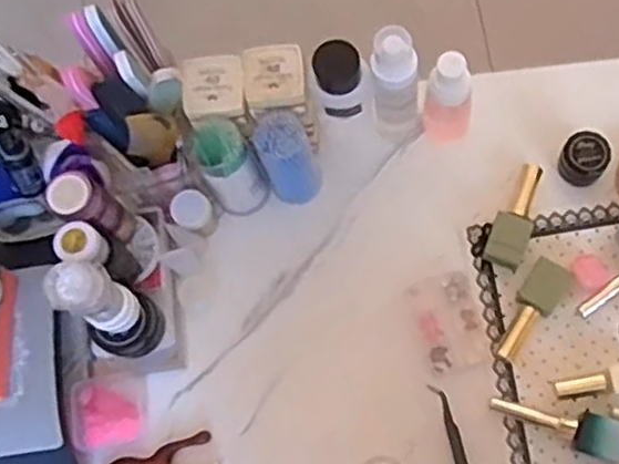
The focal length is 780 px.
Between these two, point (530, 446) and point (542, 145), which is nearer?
point (530, 446)

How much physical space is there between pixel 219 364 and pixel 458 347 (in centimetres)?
19.4

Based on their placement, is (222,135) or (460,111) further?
(460,111)

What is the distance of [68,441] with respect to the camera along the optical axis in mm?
620

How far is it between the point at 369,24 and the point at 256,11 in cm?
30.1

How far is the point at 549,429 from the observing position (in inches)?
23.18

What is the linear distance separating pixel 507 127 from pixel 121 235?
33.3 cm

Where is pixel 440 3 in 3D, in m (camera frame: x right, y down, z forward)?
(0.291, -0.508, 1.735)

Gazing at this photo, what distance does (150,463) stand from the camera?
0.624m

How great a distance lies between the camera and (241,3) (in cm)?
199.1

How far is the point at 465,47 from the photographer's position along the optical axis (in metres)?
1.754

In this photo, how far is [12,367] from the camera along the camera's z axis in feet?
1.979

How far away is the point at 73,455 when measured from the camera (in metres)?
0.621

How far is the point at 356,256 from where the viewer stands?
65.8 cm

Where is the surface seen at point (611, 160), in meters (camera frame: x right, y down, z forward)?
(0.254, -0.061, 0.639)

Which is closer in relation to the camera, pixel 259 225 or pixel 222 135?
pixel 222 135

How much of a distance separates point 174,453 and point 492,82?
40.9 centimetres

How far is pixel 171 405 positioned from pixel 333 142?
26.0 cm

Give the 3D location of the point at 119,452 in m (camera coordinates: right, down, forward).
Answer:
(-0.149, 0.174, 0.631)

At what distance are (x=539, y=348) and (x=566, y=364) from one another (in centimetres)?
2.5

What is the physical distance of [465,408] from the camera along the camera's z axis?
0.606 m
